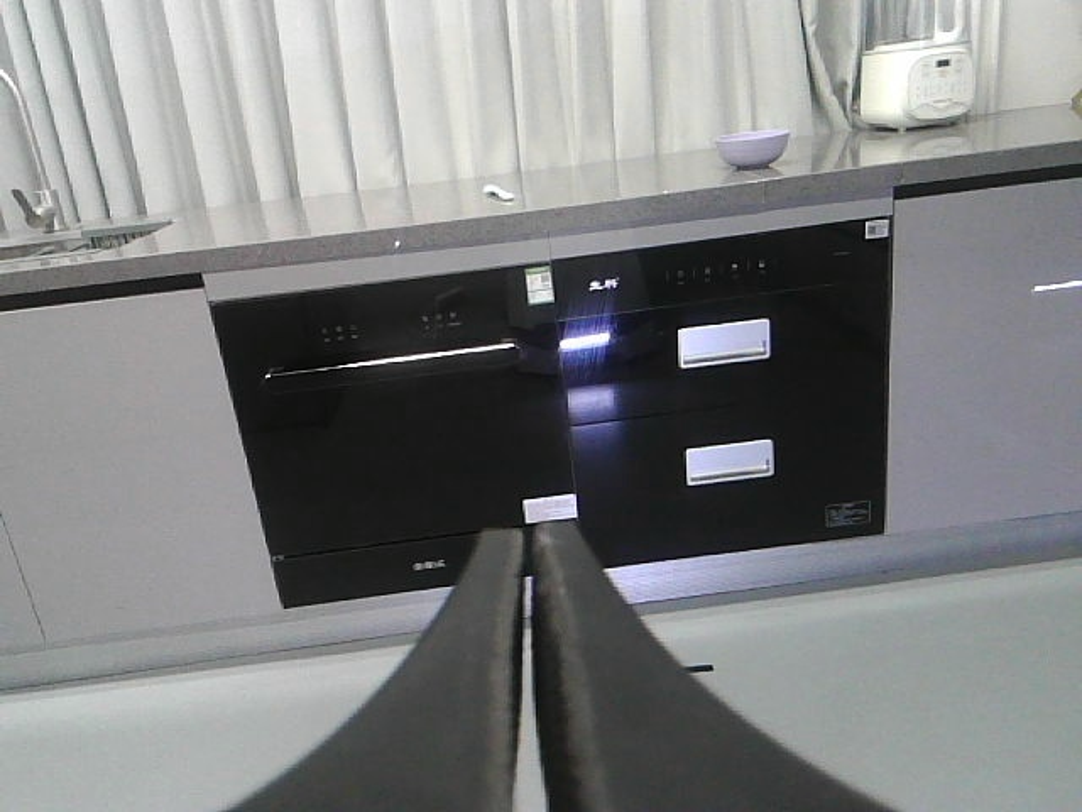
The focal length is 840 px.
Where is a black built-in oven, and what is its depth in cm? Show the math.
Location: (398, 440)
Opposite edges: (247, 455), (566, 415)
Apparent size = sqrt((566 - 247)**2 + (455 - 415)**2) = 321 px
Actual size ~ 57.6 cm
Depth = focal length * actual size / apparent size = 840 * 57.6 / 321 = 150.7 cm
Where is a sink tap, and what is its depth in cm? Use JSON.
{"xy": [46, 210], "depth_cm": 181.8}
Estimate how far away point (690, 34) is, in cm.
192.8
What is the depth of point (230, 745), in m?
1.448
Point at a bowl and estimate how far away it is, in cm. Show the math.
Location: (753, 151)
Opposite edges: (720, 153), (785, 148)
Apparent size = sqrt((785 - 720)**2 + (153 - 148)**2) = 65 px
Actual size ~ 11.3 cm
Depth = focal length * actual size / apparent size = 840 * 11.3 / 65 = 146.0 cm
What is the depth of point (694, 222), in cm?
142.2
